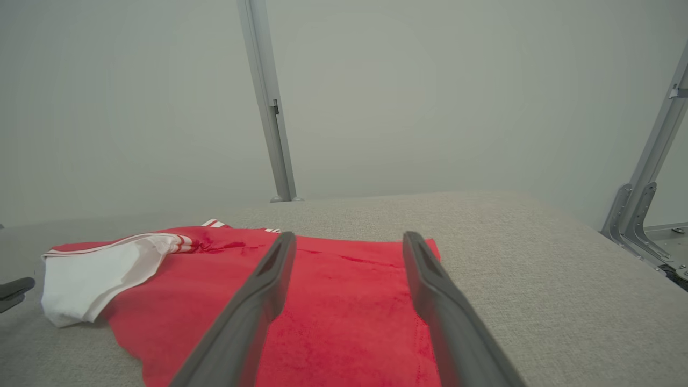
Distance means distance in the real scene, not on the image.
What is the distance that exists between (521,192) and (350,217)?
29.3 centimetres

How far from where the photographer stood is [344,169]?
724 millimetres

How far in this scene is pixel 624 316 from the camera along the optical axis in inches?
8.17

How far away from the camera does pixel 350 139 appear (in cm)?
68.7

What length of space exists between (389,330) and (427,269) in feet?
0.422

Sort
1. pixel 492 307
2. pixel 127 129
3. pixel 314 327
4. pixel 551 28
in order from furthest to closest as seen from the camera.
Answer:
pixel 127 129 > pixel 551 28 > pixel 492 307 > pixel 314 327

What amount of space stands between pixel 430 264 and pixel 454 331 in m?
0.023

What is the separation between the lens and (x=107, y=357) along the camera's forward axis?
0.192m

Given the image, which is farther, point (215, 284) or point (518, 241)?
point (518, 241)

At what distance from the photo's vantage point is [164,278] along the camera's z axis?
0.230m

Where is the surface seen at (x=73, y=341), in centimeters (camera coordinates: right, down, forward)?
(-22.1, 10.3, 20.5)

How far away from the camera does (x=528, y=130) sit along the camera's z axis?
66.3 centimetres

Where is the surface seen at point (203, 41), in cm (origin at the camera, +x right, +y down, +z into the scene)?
(-32.0, -39.8, 59.4)

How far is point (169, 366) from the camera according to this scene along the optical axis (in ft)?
0.568

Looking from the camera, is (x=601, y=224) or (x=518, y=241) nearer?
(x=518, y=241)

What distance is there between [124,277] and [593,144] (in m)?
0.984

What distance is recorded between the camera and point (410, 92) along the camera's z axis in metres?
0.631

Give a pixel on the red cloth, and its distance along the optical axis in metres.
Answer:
[344, 301], 0.218 metres
